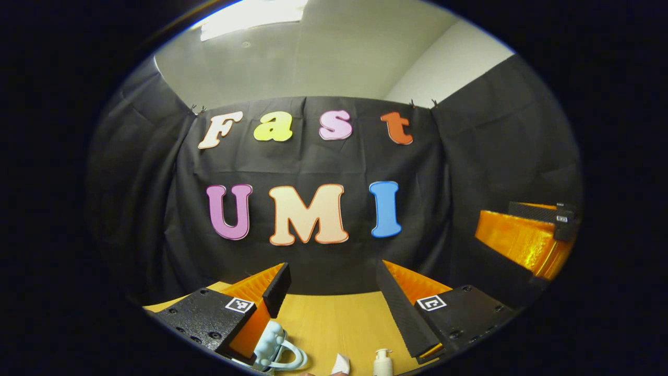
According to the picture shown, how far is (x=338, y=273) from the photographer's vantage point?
660 mm

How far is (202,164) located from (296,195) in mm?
619

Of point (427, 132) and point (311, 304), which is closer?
point (311, 304)

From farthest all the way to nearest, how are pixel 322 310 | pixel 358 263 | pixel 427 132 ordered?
1. pixel 427 132
2. pixel 358 263
3. pixel 322 310

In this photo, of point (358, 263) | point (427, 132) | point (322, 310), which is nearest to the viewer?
point (322, 310)

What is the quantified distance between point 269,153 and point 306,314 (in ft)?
2.774

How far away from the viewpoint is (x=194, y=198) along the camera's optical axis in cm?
66.6

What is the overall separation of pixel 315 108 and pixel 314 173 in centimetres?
51.6

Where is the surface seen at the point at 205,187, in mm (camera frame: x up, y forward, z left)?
(17, 700, 679)

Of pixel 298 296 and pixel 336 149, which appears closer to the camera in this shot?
pixel 298 296

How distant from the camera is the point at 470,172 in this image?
0.658 metres

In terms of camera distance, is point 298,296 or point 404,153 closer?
point 298,296

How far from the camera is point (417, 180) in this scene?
2.570ft

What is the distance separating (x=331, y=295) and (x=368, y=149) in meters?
0.854

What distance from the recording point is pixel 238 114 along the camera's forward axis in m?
0.891

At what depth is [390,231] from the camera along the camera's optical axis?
705 millimetres

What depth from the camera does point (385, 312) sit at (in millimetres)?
425

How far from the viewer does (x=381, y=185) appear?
760 millimetres

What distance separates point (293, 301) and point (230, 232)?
0.456 metres

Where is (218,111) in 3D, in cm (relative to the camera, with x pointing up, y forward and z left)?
(69.7, 93.3, 88.5)

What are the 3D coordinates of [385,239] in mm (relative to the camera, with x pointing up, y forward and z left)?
(-257, 708, -240)

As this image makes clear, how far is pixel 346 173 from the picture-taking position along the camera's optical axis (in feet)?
2.577

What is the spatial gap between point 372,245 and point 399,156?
0.533 meters
